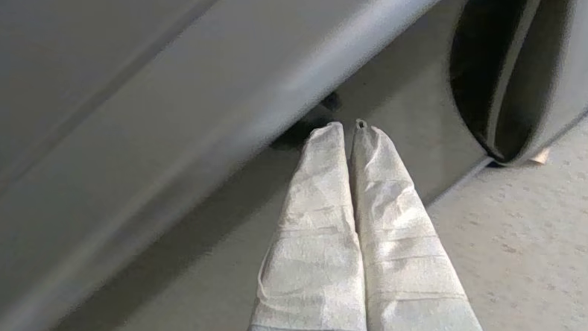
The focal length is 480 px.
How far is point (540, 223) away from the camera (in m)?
0.33

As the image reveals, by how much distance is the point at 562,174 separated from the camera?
335mm

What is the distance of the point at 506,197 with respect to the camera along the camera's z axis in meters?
0.34

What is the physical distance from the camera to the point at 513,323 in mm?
317
